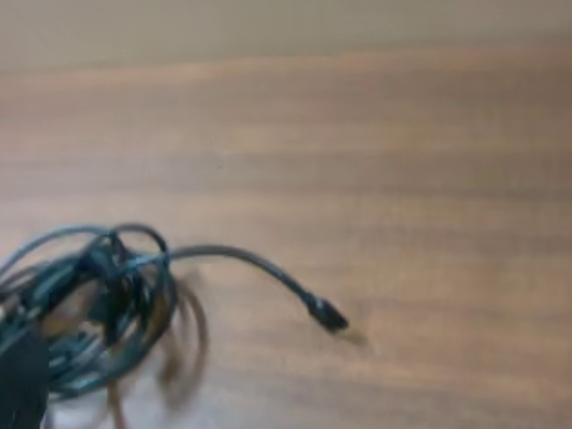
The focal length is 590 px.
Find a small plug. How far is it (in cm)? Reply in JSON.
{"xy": [322, 309], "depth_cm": 33.6}
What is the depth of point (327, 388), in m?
0.320
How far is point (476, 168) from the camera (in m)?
0.442
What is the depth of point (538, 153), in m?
0.441
